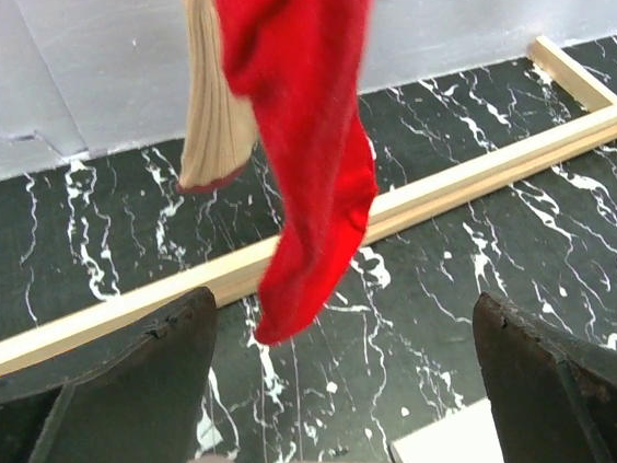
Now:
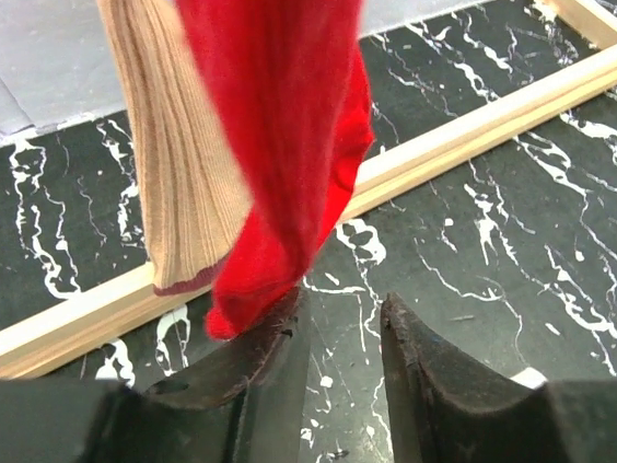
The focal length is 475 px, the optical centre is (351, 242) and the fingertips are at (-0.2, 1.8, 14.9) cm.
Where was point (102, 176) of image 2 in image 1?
[144, 196]
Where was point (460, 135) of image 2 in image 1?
[460, 180]
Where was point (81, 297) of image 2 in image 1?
[119, 299]
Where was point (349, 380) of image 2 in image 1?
[352, 387]
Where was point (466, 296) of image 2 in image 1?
[460, 320]
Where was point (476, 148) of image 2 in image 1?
[474, 192]
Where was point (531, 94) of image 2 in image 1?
[525, 148]
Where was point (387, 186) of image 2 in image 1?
[395, 220]
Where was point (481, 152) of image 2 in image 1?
[479, 196]
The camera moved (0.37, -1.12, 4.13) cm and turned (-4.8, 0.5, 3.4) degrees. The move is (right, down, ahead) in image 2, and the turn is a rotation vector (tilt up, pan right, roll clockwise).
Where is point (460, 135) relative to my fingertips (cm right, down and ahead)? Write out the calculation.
Match in image 1: (460, 180)
Lens distortion: small
Corrected for the turn = (460, 180) rotated by (4.8, -0.5, -3.4) degrees = (452, 133)
Parallax in x = 452 − 460 = -8 px, too small to triangulate
Estimated depth ≈ 31.0 cm
Right of the camera = (x − centre x) × depth ÷ focal length = (460 − 351) × 31.0 ÷ 475 = 7.1 cm
Down from the camera = (y − centre y) × depth ÷ focal length = (135 − 242) × 31.0 ÷ 475 = -7.0 cm
From the fingertips = (right, down, depth) − fingertips = (7.1, -7.0, 31.0) − (-0.2, 1.8, 14.9) = (7.3, -8.8, 16.1) cm
Between the fingers? no
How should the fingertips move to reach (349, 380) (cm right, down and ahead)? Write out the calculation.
Match in image 1: (352, 387)
Lens distortion: small
Corrected for the turn = (352, 387) rotated by (4.8, -0.5, -3.4) degrees = (355, 344)
Parallax in y = 344 − 380 = -36 px
Pixels from centre = 344 − 242 = 102 px
Depth = (focal length × move down − pixels from centre × move ahead) ÷ parallax = (475 × (-1.12) − 102 × 4.13) ÷ (-36) = (-532 − 421.26) ÷ (-36) = -953.26 ÷ (-36) = 26.5 cm
Right of the camera = (x − centre x) × depth ÷ focal length = (349 − 351) × 26.5 ÷ 475 = -0.1 cm
Down from the camera = (y − centre y) × depth ÷ focal length = (380 − 242) × 26.5 ÷ 475 = 7.7 cm
From the fingertips = (right, down, depth) − fingertips = (-0.1, 7.7, 26.5) − (-0.2, 1.8, 14.9) = (0.1, 5.9, 11.6) cm
Between the fingers? no
